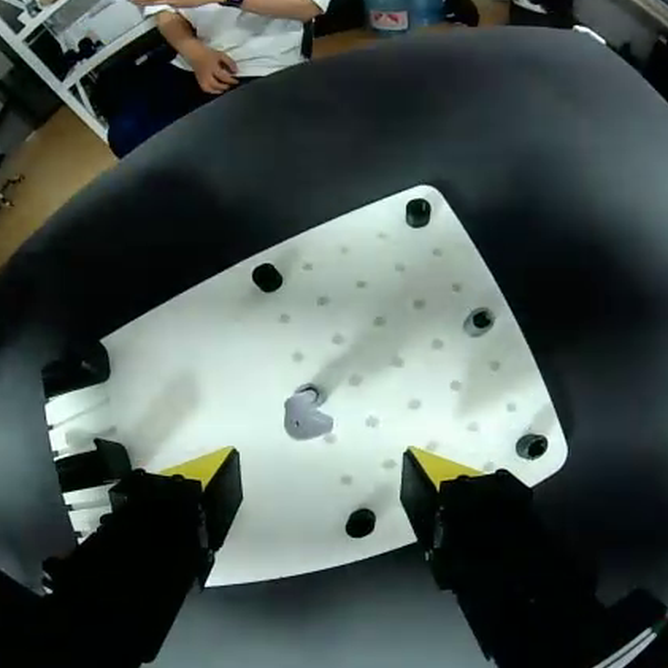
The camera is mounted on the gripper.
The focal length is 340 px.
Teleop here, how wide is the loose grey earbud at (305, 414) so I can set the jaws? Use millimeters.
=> Best guess: 14 millimeters.
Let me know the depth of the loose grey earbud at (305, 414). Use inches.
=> 5 inches, roughly.
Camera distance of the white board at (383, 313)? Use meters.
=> Around 0.15 meters.
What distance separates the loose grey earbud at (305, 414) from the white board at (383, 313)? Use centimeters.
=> Roughly 6 centimeters in a straight line.
